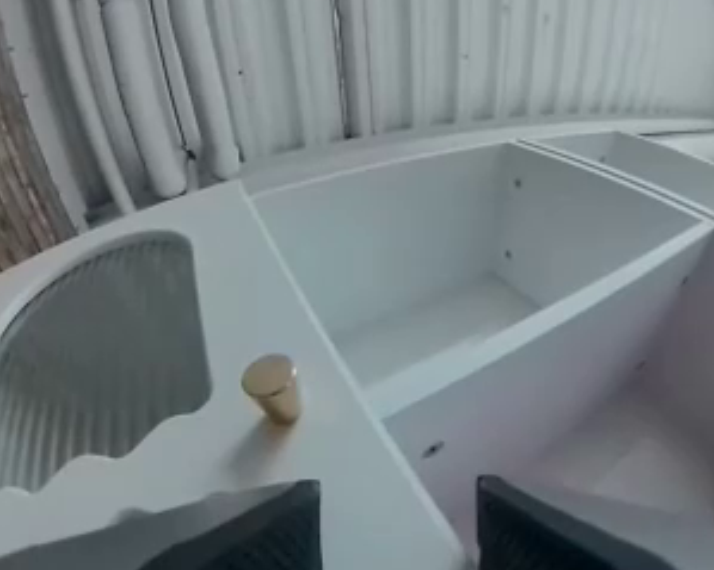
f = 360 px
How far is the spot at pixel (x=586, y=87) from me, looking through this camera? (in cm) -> 171.6 cm.
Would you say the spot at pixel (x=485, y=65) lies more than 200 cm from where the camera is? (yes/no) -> No.
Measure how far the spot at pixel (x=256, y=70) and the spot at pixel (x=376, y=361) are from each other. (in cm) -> 112.7 cm.
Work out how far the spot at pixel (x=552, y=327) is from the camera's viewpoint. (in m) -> 0.180 m.
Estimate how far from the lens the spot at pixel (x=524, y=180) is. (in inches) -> 19.2 in.
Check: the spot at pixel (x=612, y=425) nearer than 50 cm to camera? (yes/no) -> Yes.
